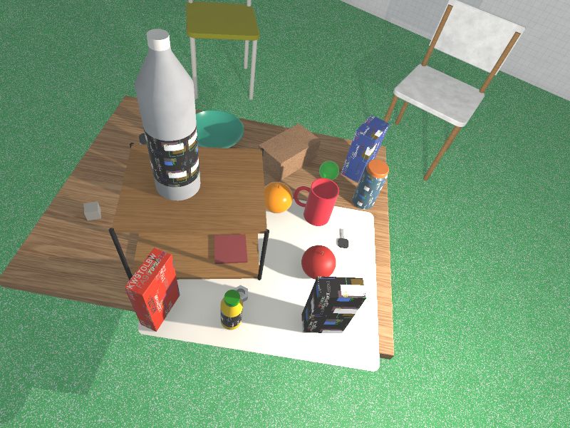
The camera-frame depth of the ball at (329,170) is 1.057 m.
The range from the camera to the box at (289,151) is 1.045 m.
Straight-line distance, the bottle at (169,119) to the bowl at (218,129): 0.590 m.
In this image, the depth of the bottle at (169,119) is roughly 0.588 m.
